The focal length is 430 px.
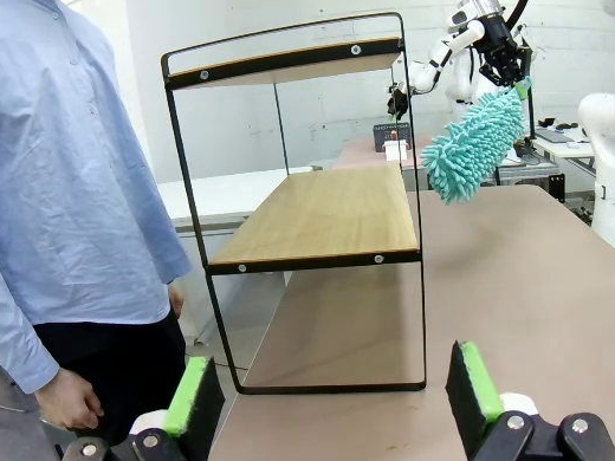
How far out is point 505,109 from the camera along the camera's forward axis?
26.75 inches

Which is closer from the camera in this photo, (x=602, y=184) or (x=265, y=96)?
(x=602, y=184)

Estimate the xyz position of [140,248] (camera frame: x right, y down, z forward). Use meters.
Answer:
(-0.262, 0.029, 0.637)

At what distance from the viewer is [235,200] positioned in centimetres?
135.8

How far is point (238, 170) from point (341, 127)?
39.53 inches

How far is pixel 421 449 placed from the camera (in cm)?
34.2

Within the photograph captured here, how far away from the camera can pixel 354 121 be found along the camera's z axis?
3.55 metres

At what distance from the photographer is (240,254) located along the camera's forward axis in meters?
0.41

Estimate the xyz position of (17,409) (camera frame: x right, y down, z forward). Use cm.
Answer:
(-140.2, 87.0, 161.0)

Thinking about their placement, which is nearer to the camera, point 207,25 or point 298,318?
point 298,318

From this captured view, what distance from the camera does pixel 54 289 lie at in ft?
1.73

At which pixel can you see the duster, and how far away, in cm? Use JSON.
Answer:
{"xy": [476, 145], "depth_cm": 63.8}

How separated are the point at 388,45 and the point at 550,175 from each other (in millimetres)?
1937

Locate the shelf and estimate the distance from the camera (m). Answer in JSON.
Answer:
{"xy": [323, 219], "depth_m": 0.485}

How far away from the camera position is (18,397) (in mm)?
1701

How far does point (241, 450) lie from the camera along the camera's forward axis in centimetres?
36.8

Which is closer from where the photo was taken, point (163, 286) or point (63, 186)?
point (63, 186)

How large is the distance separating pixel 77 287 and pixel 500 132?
0.71 metres

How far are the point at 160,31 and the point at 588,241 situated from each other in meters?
2.20
